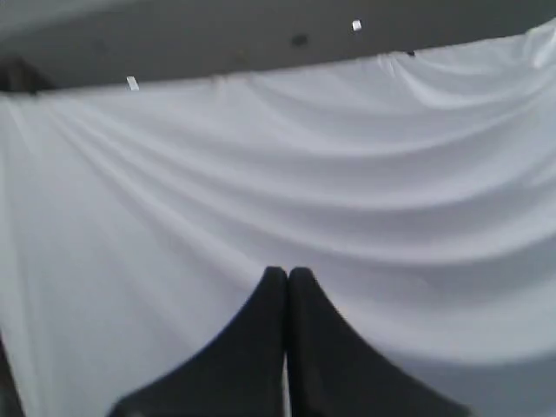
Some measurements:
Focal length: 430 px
Question: camera to the point at (447, 258) distance pls
A: 125 cm B: 77 cm
Answer: A

Question: What's the z-distance of the point at (402, 43) from the camera?
A: 349 cm B: 656 cm
Answer: A

Question: How far into the scene is the point at (65, 36), counting from the camera?
A: 340 cm B: 662 cm
Answer: A

Question: Farther one, the point at (262, 324) or the point at (137, 305)?
A: the point at (262, 324) B: the point at (137, 305)
Answer: B

Question: For this image, determine the depth of the point at (252, 188).
A: 131 cm B: 229 cm
Answer: A

Question: How far from the camera would you say the point at (36, 245) is?
A: 121 cm B: 71 cm C: 206 cm D: 352 cm
Answer: A

Question: Give me the direct distance from the point at (402, 43) to the point at (65, 36).
A: 268 cm B: 501 cm C: 1746 cm D: 935 cm
Answer: A

